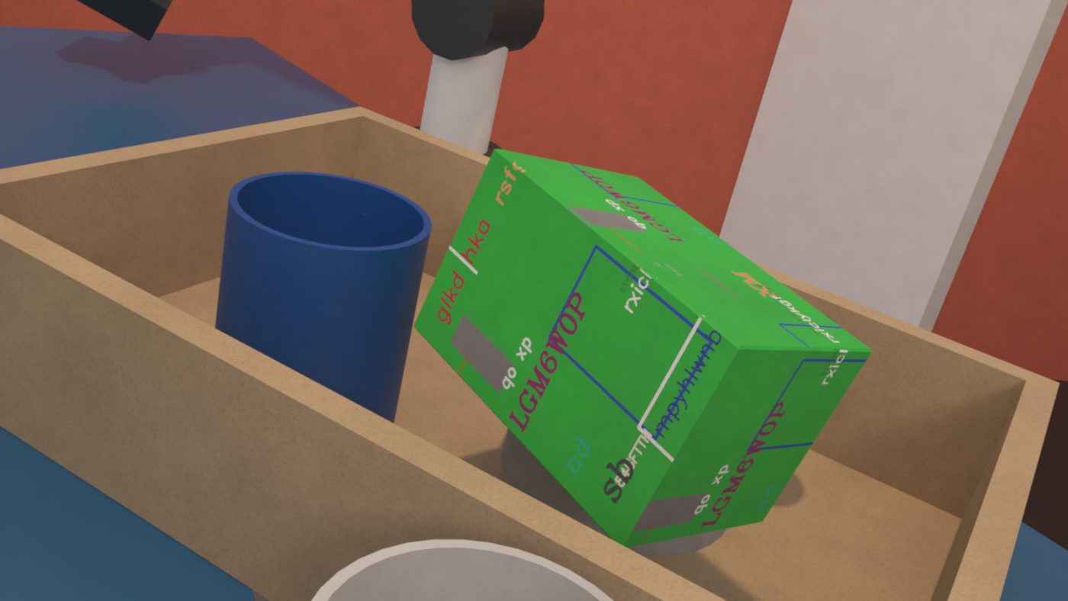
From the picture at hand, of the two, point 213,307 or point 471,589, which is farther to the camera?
point 213,307

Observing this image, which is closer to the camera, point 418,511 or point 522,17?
point 418,511

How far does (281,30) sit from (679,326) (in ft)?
7.634

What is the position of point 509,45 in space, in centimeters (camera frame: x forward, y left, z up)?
(68.1, 1.5, 16.2)

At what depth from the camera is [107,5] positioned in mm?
793

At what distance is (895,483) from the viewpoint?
0.490 metres

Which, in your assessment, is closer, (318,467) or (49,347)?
(318,467)

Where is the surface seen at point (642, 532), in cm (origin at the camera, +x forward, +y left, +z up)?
(31.1, -3.1, -6.7)

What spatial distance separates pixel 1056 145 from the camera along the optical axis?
9.472 ft

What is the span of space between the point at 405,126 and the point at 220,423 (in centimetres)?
28.5

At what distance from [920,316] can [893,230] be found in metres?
0.193

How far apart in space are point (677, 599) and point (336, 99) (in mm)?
679

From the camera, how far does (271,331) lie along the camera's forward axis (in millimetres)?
391

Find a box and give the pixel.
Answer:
(633, 348)

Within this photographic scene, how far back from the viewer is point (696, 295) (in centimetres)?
30.6

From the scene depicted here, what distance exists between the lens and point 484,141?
70.1 centimetres

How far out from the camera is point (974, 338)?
3.129 m

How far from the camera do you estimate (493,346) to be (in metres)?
0.349
